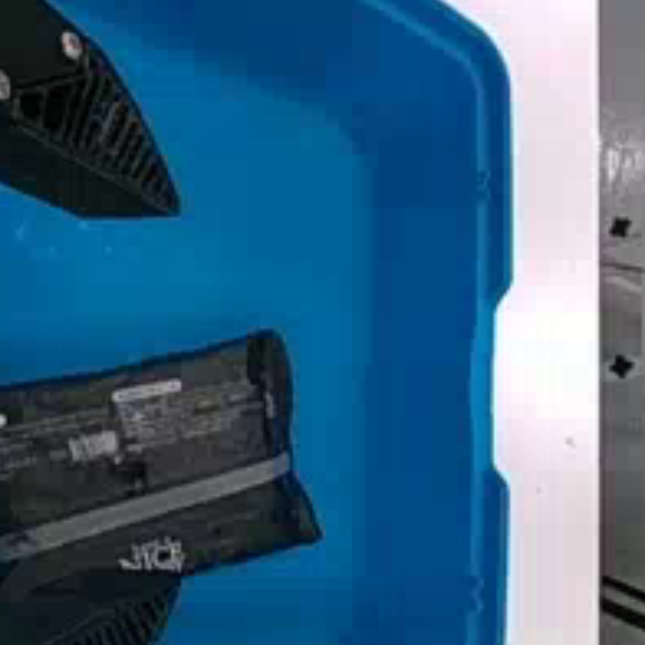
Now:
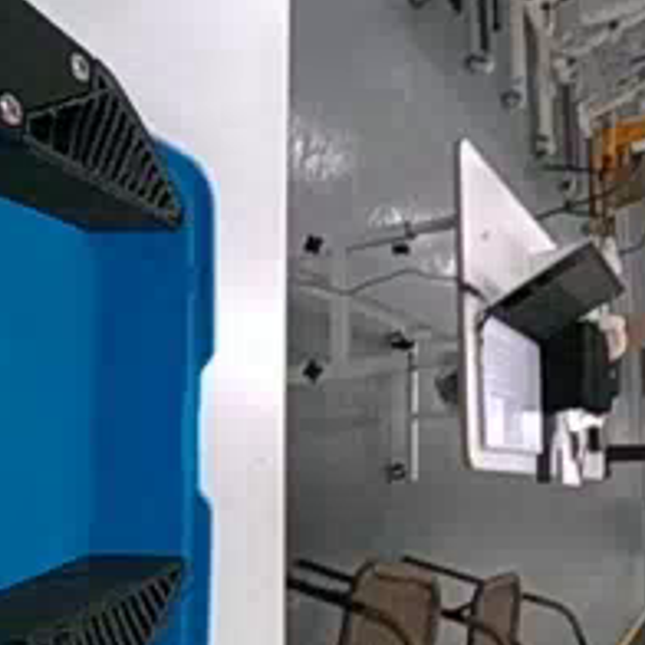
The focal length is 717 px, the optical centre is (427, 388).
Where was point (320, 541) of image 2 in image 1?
[625, 561]
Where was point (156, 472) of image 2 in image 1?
[439, 437]
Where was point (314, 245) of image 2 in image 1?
[621, 228]
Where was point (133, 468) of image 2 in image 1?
[413, 433]
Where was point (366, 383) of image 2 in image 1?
out of view
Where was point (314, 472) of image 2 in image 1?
[621, 482]
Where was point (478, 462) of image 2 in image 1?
out of view
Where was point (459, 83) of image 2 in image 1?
out of view
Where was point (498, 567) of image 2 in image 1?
out of view
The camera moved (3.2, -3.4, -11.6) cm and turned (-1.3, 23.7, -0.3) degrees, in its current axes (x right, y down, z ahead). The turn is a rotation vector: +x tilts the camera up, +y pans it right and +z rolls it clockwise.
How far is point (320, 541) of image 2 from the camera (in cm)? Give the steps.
Same point in image 1: (625, 561)
Lens distortion: small
Corrected for the turn = (625, 561) rotated by (1.3, -23.7, 0.3) degrees = (322, 540)
Shift in x = 322 - 320 = 2 px, too small to triangulate
Estimated depth ≈ 206.1 cm
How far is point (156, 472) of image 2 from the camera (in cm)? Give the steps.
Same point in image 1: (439, 437)
Lens distortion: small
Corrected for the turn = (439, 437) rotated by (1.3, -23.7, 0.3) degrees = (126, 423)
Shift in y = 423 - 472 = -49 px
Pixels from centre = 423 - 388 = 35 px
Depth = (focal length × move down - pixels from centre × move ahead) / shift = (717 × (-3.4) - 35 × (-11.6)) / (-49) = (-2437.8 - (-406)) / (-49) = -2031.8 / (-49) = 41.5 cm
